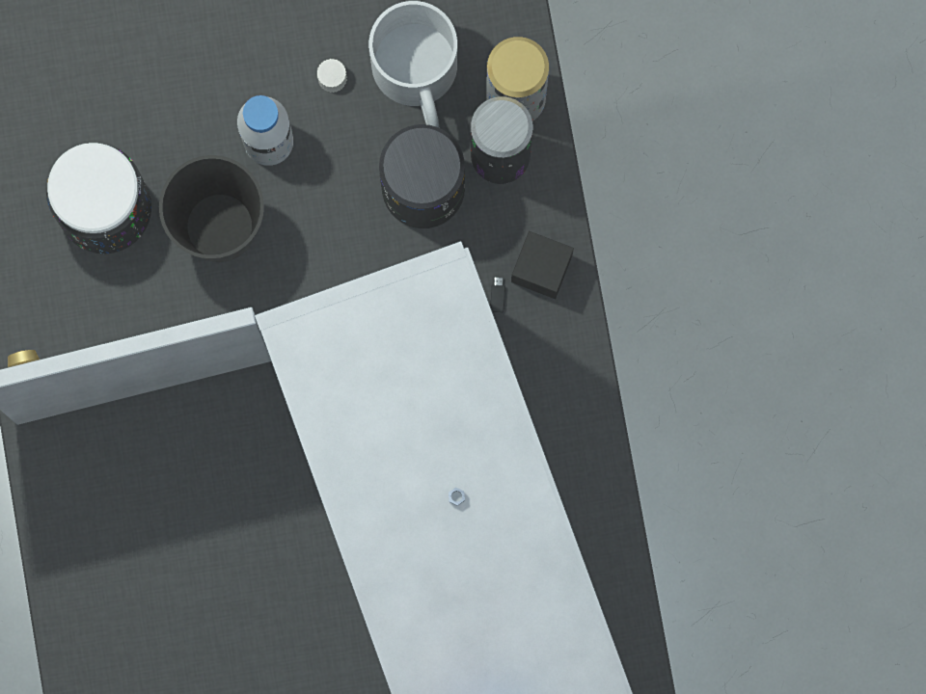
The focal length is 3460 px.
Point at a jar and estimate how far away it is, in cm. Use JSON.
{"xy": [98, 198], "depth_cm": 297.8}
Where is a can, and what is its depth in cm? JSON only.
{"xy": [422, 175], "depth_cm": 297.9}
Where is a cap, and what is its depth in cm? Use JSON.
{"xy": [332, 75], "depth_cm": 308.0}
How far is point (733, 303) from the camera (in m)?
3.99
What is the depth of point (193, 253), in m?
2.98
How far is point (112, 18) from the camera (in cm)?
311.1
